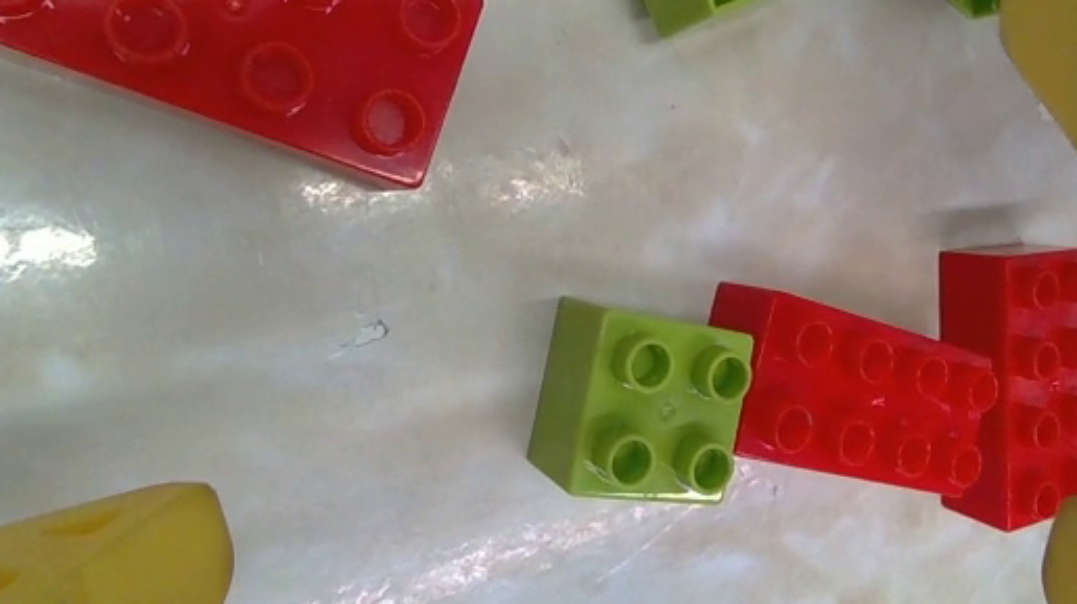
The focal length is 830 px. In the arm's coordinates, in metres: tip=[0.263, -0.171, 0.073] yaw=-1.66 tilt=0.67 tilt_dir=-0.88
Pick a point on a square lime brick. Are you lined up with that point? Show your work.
Square lime brick: pixel (640, 391)
Going straight down, the gripper lands at: (469, 424)
Gap right in the picture ~ 0.021 m
Gap up in the picture ~ 0.008 m
Picture right, in the arm's axes = (cos(yaw), sin(yaw)) = (cos(-1.66), sin(-1.66)) = (-0.089, -0.996)
Picture up, in the arm's axes = (-sin(yaw), cos(yaw)) = (0.996, -0.089)
Move = gap right * picture right + gap up * picture up = 0.021 * (-0.089, -0.996) + 0.008 * (0.996, -0.089) = (0.006, -0.022) m
Goal = tip + move = (0.263, -0.171) + (0.006, -0.022) = (0.269, -0.193) m
Length of the move = sqrt(0.006**2 + (-0.022)**2) = 0.023 m
Lined up (within 0.02 m)? 0.023 >= 0.02, so no
